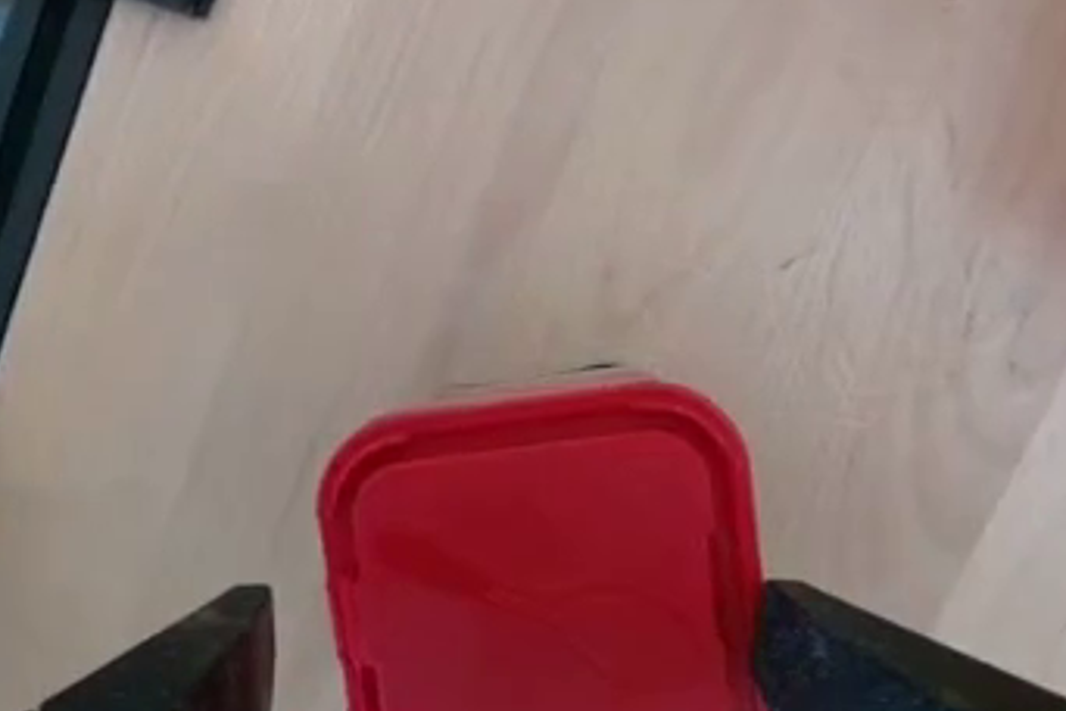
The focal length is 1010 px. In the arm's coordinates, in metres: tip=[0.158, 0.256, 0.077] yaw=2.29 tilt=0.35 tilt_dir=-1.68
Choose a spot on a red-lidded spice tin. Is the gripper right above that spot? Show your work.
Red-lidded spice tin: pixel (553, 662)
Where the gripper would land: (512, 620)
Error right in the picture ≈ 0.005 m
Error up in the picture ≈ -0.003 m
Picture right, in the arm's axes = (cos(yaw), sin(yaw)) = (cos(2.29), sin(2.29)) = (-0.659, 0.752)
Picture up, in the arm's axes = (-sin(yaw), cos(yaw)) = (-0.752, -0.659)
Move = error right * picture right + error up * picture up = 0.005 * (-0.659, 0.752) + (-0.003) * (-0.752, -0.659) = (-0.001, 0.006) m
Goal = tip + move = (0.158, 0.256) + (-0.001, 0.006) = (0.157, 0.262) m
Distance to move = sqrt((-0.001)^2 + 0.006^2) = 0.006 m
Lined up (within 0.02 m)? 0.006 < 0.02, so yes
